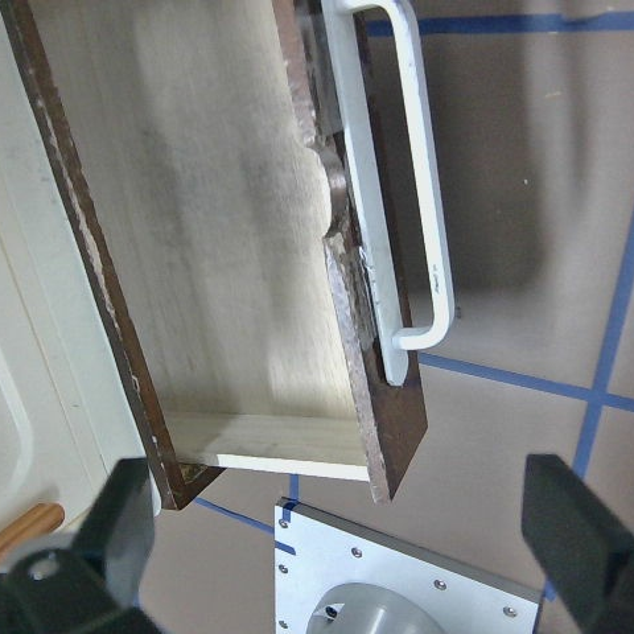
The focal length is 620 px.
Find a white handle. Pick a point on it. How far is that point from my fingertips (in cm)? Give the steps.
Where the fingertips would meet: pixel (336, 465), depth ≈ 15.9 cm
White handle: pixel (396, 340), depth ≈ 30.0 cm
Forward = object depth − fingertip depth = 30.0 − 15.9 = 14.1 cm
Right of the fingertips ≈ 3.9 cm
Down from the fingertips ≈ -2.6 cm
Straight-line distance = √(forward² + right² + down²) = √(14.1² + 3.9² + (-2.6)²) = 14.9 cm
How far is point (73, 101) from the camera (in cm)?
38.7
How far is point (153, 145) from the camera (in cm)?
37.3
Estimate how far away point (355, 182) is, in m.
0.27
